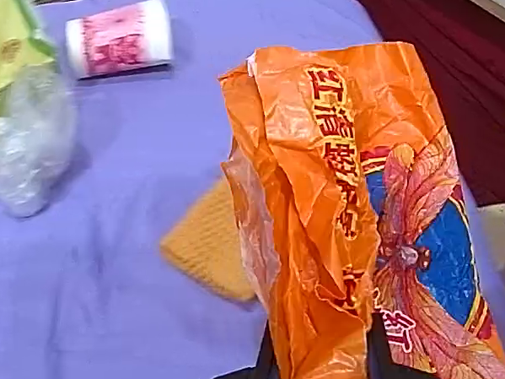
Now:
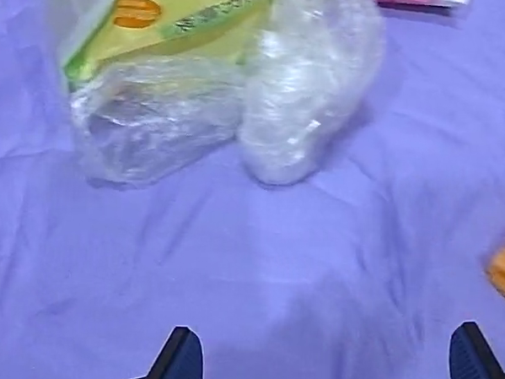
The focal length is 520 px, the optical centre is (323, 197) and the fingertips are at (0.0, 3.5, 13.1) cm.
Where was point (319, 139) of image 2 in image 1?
[44, 182]
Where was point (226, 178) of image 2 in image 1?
out of view
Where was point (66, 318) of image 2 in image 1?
out of view
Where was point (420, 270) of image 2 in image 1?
[113, 257]
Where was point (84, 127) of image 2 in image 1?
out of view
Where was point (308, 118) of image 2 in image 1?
[28, 169]
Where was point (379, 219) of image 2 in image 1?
[89, 228]
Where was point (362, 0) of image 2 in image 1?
[58, 83]
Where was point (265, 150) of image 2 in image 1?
[8, 195]
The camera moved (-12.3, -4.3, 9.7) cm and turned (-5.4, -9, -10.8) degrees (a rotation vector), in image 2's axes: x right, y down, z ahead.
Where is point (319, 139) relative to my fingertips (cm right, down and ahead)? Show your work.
Match in image 1: (44, 182)
Lens distortion: too large to triangulate
Depth: about 22.1 cm
Right of the camera = (x - centre x) * depth / focal length = (319 - 323) * 22.1 / 520 = -0.2 cm
Down from the camera = (y - centre y) * depth / focal length = (139 - 197) * 22.1 / 520 = -2.5 cm
Offset = (right, down, depth) - fingertips = (-0.2, -2.5, 22.1) - (0.0, 3.5, 13.1) = (-0.2, -6.0, 9.0) cm
Would the fingertips close on that exact spot? no
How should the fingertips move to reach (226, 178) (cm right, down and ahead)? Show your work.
Match in image 1: out of view, so can't triangulate
Depth: about 23.2 cm
Right of the camera = (x - centre x) * depth / focal length = (226 - 323) * 23.2 / 520 = -4.3 cm
Down from the camera = (y - centre y) * depth / focal length = (178 - 197) * 23.2 / 520 = -0.8 cm
Offset = (right, down, depth) - fingertips = (-4.3, -0.8, 23.2) - (0.0, 3.5, 13.1) = (-4.3, -4.3, 10.1) cm
Would the fingertips close on that exact spot? no
